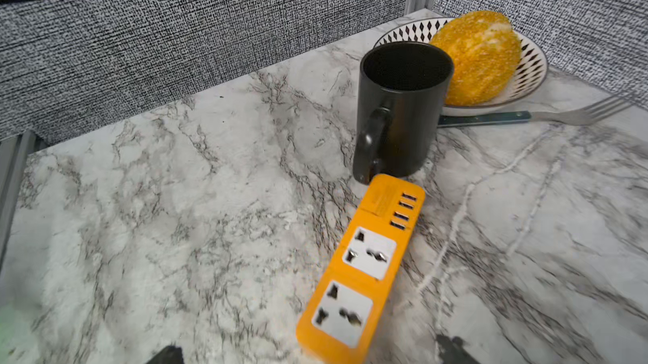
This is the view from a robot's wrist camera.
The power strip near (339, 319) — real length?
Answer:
15.0cm
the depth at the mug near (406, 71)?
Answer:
26.2cm
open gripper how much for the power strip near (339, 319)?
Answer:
4.7cm
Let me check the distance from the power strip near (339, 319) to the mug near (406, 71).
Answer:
22.5cm
